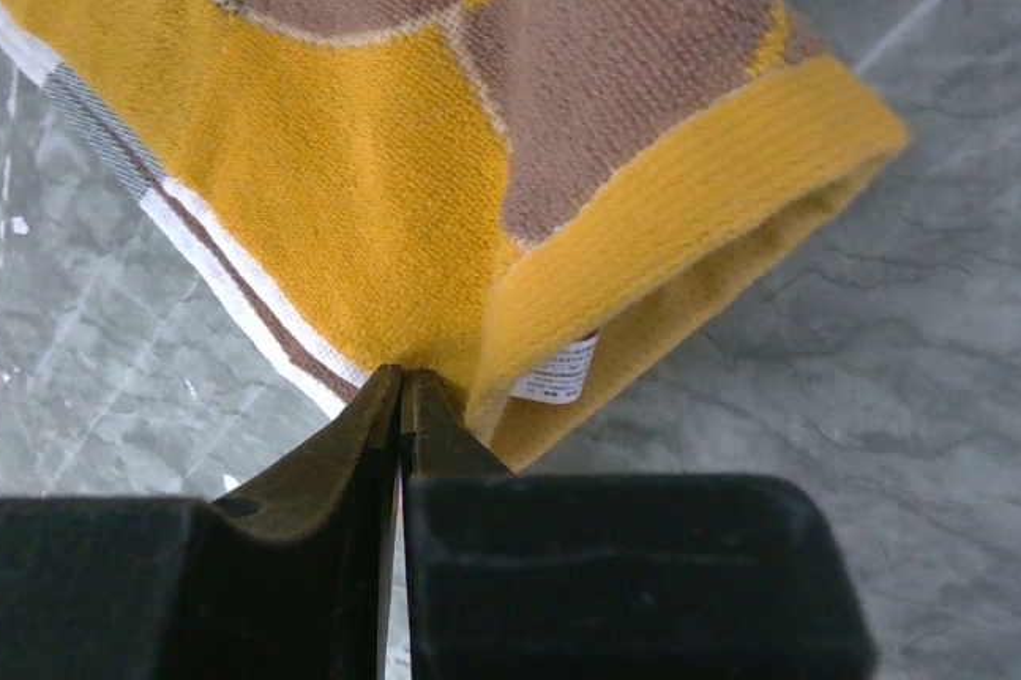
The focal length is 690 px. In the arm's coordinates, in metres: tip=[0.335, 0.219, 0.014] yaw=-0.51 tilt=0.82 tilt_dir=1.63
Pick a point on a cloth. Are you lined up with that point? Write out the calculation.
Cloth: pixel (480, 139)
Spot straight below the gripper: (420, 375)
Gap right in the image ≈ 0.020 m
Gap up in the image ≈ 0.051 m
Image right, in the arm's axes = (cos(yaw), sin(yaw)) = (cos(-0.51), sin(-0.51)) = (0.873, -0.488)
Image up, in the arm's axes = (-sin(yaw), cos(yaw)) = (0.488, 0.873)
Move = gap right * image right + gap up * image up = 0.020 * (0.873, -0.488) + 0.051 * (0.488, 0.873) = (0.042, 0.035) m
Goal = tip + move = (0.335, 0.219) + (0.042, 0.035) = (0.377, 0.254) m
Length of the move = sqrt(0.042^2 + 0.035^2) = 0.055 m
Lined up (within 0.02 m)? 0.055 >= 0.02, so no
